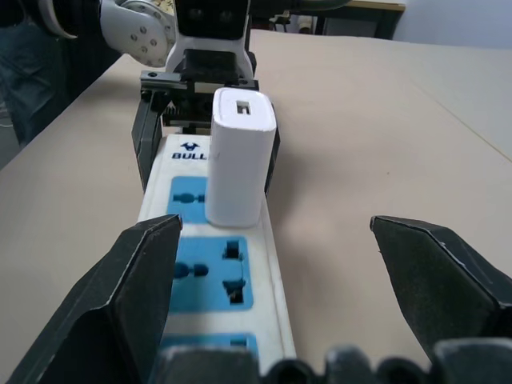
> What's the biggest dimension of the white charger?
5.6cm
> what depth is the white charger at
11.0cm
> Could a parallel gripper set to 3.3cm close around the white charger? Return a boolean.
true
